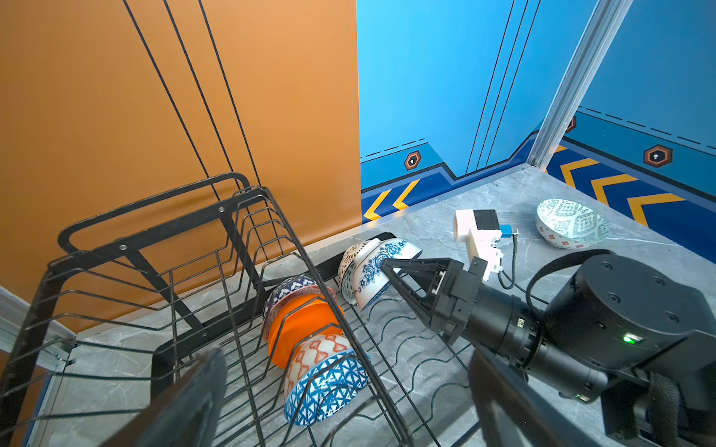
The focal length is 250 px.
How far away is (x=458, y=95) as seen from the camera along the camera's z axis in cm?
53.0

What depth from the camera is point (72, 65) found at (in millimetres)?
278

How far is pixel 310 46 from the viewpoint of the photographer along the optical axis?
0.365 m

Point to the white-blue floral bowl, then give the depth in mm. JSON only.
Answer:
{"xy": [372, 271], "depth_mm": 313}

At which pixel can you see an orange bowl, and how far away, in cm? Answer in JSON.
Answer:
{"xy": [306, 325], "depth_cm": 33.0}

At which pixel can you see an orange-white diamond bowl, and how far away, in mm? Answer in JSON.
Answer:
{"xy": [313, 356], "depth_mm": 284}

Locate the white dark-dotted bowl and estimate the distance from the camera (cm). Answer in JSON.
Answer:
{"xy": [351, 257], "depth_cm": 39.3}

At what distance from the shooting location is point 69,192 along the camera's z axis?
342 mm

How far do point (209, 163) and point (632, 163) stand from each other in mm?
915

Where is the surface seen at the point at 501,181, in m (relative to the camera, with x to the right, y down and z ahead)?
(0.422, -0.098, 0.690)

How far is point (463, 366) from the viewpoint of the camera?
35.8 cm

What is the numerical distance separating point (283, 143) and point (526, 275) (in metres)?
0.504

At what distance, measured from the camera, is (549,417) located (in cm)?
6.3

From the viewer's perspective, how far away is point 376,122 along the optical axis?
1.593ft

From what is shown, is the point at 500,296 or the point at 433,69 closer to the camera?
the point at 500,296

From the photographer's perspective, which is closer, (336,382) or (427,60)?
(336,382)

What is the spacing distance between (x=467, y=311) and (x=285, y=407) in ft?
0.732

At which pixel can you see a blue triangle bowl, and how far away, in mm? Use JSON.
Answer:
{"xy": [329, 386], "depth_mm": 339}

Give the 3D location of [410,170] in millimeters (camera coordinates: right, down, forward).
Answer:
(146, -109, 599)

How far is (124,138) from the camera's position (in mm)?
335

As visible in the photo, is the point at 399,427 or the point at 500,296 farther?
the point at 500,296

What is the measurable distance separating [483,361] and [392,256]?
0.225 m
